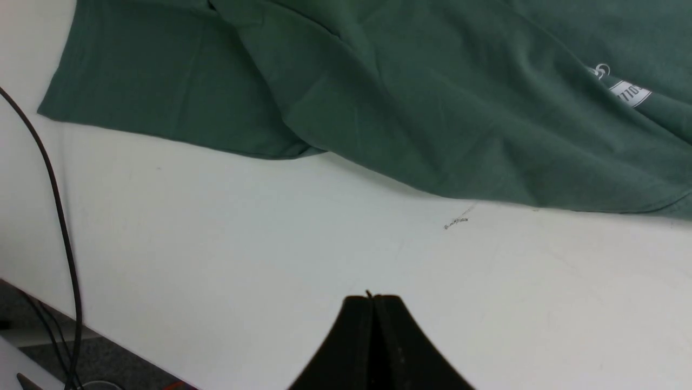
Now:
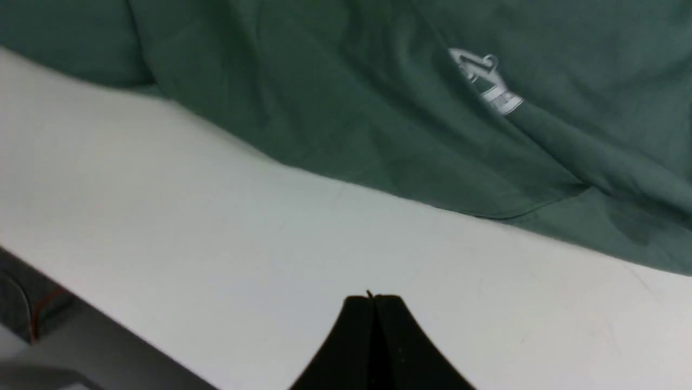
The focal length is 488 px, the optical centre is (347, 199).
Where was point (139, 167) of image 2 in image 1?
[223, 257]
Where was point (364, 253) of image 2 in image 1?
[429, 304]
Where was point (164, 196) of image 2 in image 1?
[246, 278]
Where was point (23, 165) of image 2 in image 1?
[129, 270]
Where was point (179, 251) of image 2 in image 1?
[265, 326]
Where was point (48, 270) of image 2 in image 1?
[157, 358]
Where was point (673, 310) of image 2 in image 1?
out of view
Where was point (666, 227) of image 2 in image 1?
out of view
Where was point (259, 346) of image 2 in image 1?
out of view
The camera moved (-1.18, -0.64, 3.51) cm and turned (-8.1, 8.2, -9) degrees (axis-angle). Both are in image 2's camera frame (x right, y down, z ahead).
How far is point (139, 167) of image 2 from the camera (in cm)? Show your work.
Same point in image 1: (223, 257)
Lens distortion: small
Corrected for the turn = (223, 257) rotated by (8.1, -8.2, 9) degrees = (144, 162)
Disparity in x = 144 - 139 = 5 px, too small to triangulate
Depth by eye ≈ 34.6 cm
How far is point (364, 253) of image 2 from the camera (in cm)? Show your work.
Same point in image 1: (429, 304)
Lens distortion: small
Corrected for the turn = (429, 304) rotated by (8.1, -8.2, 9) degrees = (346, 239)
Disparity in x = 346 - 364 = -18 px
Pixels from centre = 346 - 347 = -1 px
Depth = (focal length · move right - pixels from centre · move ahead) / disparity = (488 · (-1.18) - (-1) · 3.51) / (-18) = (-575.84 - (-3.51)) / (-18) = -572.33 / (-18) = 31.8 cm
